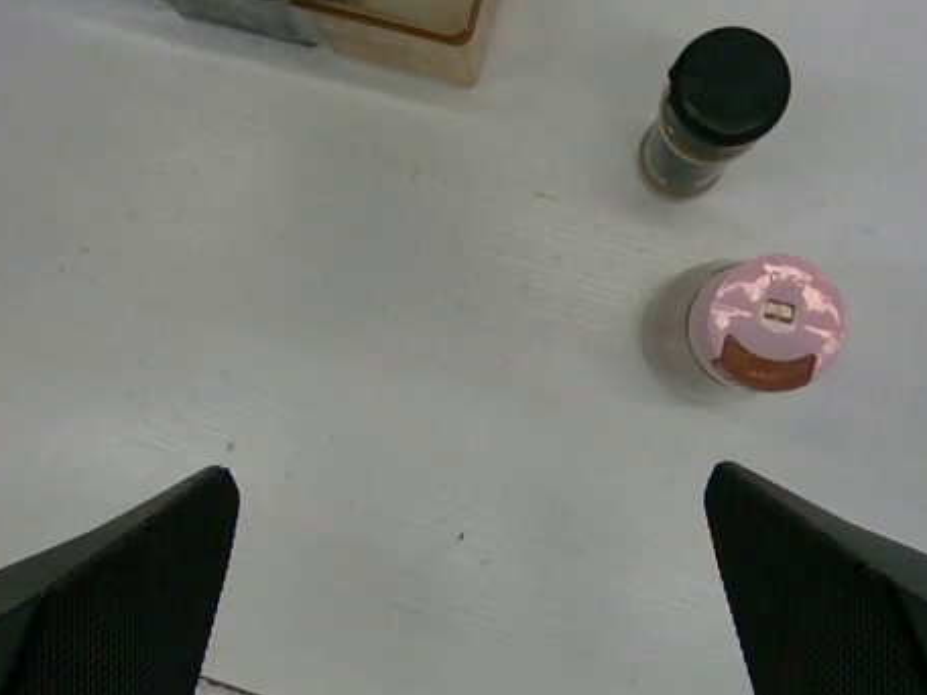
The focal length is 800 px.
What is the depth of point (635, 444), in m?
0.38
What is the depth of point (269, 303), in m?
0.39
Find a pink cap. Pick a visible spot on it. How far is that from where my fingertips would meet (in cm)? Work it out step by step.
Where the fingertips would meet: at (472, 462), depth ≈ 14.9 cm
Pink cap: at (769, 322), depth ≈ 26.8 cm
Ahead = object depth - fingertip depth = 26.8 - 14.9 = 11.9 cm
Right of the fingertips ≈ 9.8 cm
Down from the fingertips ≈ -3.3 cm
Total distance = √(ahead² + right² + down²) = √(11.9² + 9.8² + (-3.3)²) = 15.8 cm
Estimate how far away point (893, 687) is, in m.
0.08
